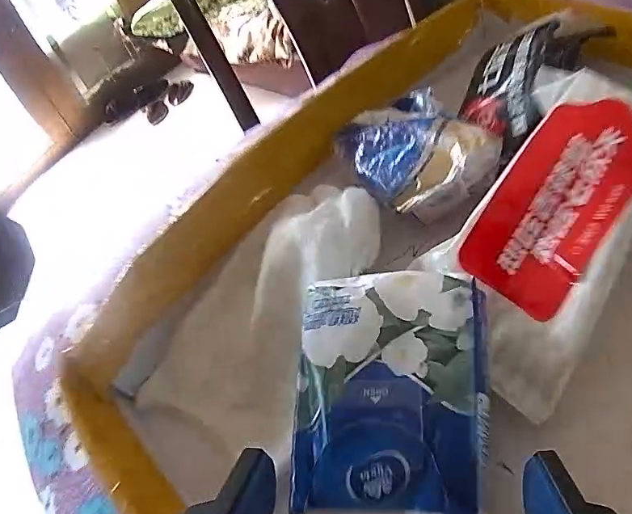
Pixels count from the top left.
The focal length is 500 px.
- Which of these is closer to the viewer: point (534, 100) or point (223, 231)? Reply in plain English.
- Looking at point (534, 100) and point (223, 231), what sits nearer the lens is point (534, 100).
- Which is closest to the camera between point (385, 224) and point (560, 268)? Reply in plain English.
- Of point (385, 224) and point (560, 268), the one in front from the camera's view is point (560, 268).
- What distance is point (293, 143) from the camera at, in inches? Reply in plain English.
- Point (293, 143) appears at a camera distance of 9.4 inches.
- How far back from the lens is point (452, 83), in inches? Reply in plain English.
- The camera sees point (452, 83) at a depth of 10.3 inches.
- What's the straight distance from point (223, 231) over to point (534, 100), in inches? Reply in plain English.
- A straight line from point (223, 231) to point (534, 100) would be 5.8 inches long.
